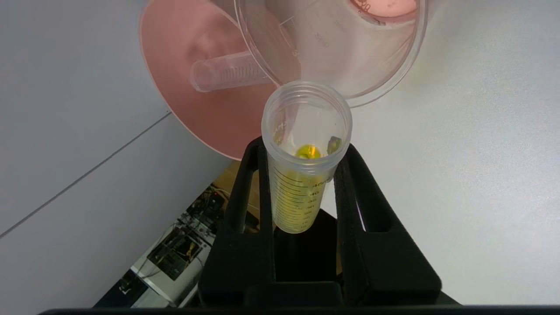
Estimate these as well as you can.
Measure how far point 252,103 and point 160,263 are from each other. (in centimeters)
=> 253.2
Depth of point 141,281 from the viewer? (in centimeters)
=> 247.8
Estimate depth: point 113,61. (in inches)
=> 12.0
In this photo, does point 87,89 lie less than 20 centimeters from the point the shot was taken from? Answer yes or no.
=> No.
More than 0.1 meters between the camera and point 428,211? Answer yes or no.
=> Yes.
